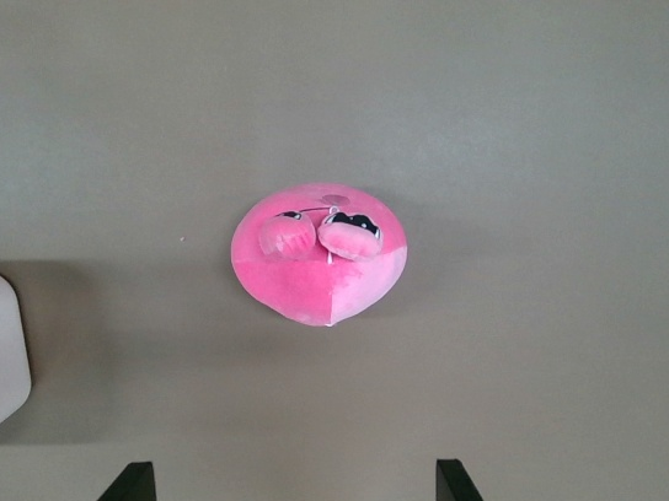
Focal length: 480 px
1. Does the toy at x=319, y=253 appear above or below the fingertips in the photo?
above
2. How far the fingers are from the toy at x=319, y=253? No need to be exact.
11 inches
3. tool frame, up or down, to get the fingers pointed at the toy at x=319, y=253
up
